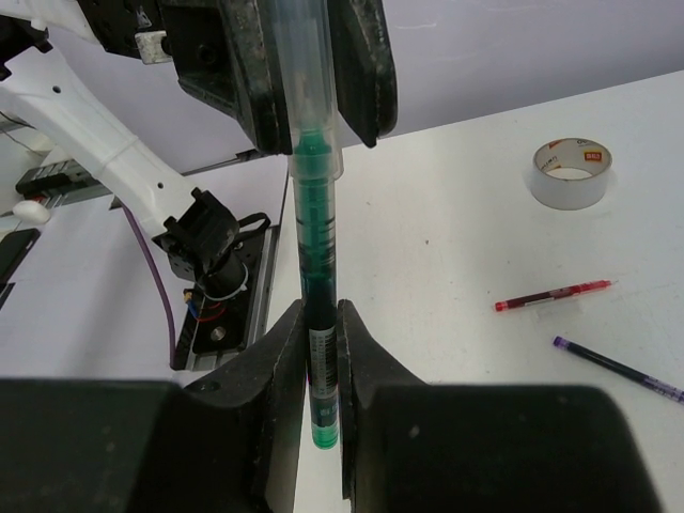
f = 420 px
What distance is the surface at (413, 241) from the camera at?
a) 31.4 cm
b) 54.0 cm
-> b
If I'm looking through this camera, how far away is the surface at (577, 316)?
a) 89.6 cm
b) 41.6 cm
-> b
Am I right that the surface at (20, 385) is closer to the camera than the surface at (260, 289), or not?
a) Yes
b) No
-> a
